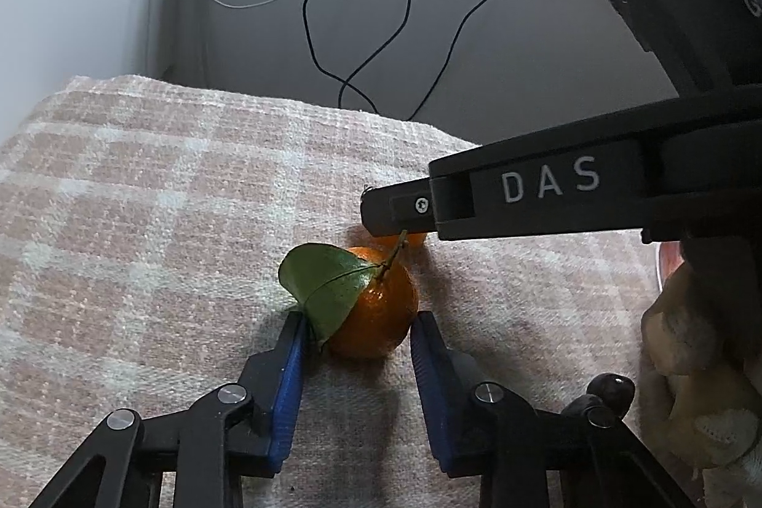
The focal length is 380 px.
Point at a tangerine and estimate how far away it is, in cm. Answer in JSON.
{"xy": [376, 325], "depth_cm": 11.3}
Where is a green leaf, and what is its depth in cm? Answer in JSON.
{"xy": [325, 278], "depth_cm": 11.2}
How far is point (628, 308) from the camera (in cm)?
18.9
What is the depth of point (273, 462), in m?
0.066
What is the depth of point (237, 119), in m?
0.192
